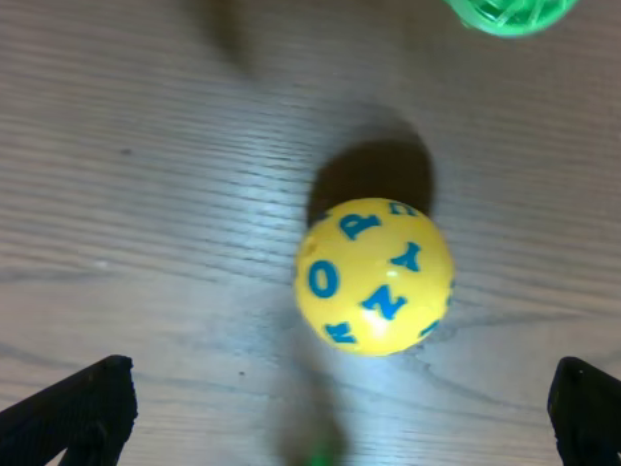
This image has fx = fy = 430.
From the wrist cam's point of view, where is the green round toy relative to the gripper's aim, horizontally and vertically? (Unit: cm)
6.1 cm to the right; 7.4 cm up
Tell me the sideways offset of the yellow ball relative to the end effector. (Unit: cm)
1.4 cm to the right
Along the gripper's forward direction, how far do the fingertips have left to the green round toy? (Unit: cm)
9.4 cm
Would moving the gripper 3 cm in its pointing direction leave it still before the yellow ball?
yes
